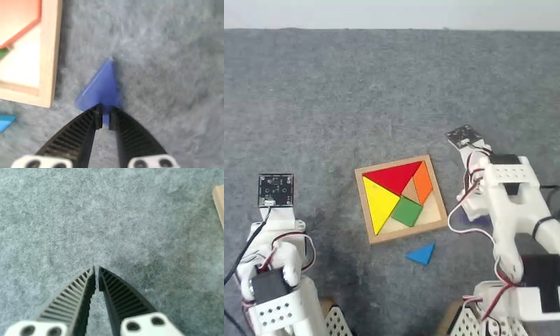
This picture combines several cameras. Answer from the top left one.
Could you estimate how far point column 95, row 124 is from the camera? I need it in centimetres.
11.1 centimetres
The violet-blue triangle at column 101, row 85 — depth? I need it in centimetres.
11.6 centimetres
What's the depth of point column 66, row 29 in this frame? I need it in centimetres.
10.0 centimetres
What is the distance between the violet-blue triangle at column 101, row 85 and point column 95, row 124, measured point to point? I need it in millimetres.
27 millimetres
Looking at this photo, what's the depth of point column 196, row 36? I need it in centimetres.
10.1 centimetres
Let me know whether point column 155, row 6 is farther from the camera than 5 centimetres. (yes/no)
yes
